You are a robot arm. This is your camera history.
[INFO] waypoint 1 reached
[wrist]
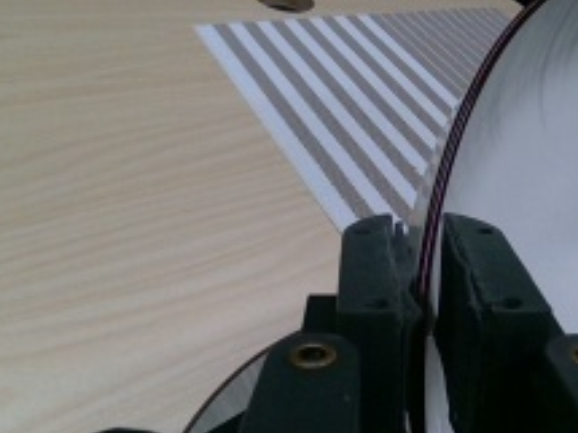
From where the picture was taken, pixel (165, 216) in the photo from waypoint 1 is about 0.29 m away.
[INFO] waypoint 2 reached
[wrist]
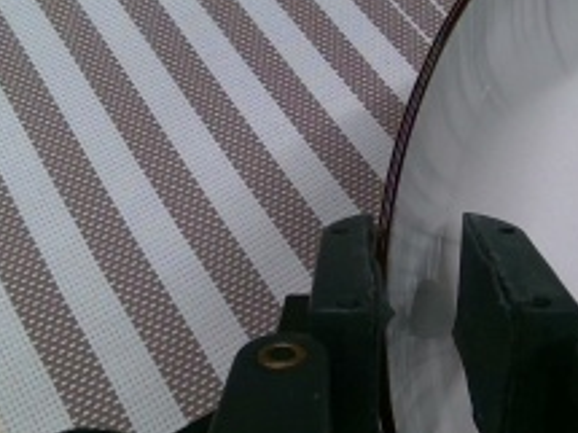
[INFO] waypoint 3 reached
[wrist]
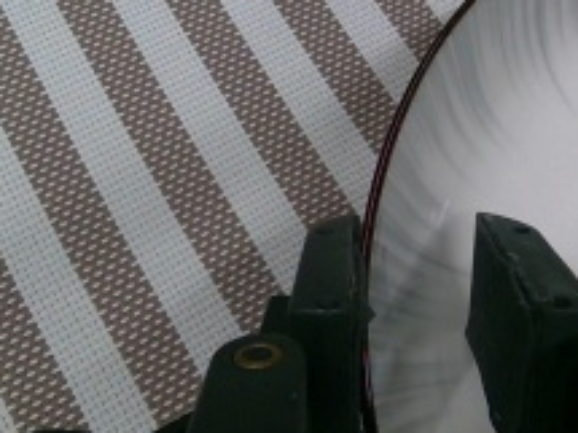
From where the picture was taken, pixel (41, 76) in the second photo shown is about 0.20 m away.
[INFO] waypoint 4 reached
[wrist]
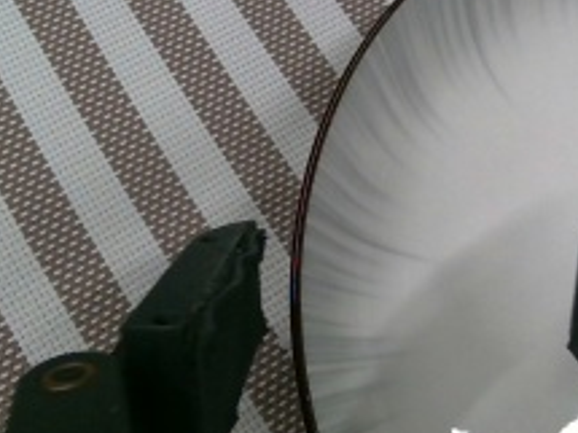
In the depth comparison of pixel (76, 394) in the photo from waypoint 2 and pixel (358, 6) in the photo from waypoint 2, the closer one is pixel (76, 394) in the photo from waypoint 2.
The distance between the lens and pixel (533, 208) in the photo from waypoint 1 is 0.15 m.
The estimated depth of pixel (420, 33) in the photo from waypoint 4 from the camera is 0.12 m.
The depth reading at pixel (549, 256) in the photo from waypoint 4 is 0.13 m.
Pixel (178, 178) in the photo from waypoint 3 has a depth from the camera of 0.13 m.
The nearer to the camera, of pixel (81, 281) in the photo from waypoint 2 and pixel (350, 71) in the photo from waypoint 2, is pixel (81, 281) in the photo from waypoint 2.
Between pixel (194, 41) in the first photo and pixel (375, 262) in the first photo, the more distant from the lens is pixel (194, 41) in the first photo.
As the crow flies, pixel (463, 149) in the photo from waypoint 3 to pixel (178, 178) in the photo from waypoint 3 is 0.06 m.
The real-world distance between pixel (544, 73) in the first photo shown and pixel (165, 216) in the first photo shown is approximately 0.20 m.
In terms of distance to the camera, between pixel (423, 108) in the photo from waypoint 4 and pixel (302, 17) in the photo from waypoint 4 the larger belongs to pixel (302, 17) in the photo from waypoint 4.
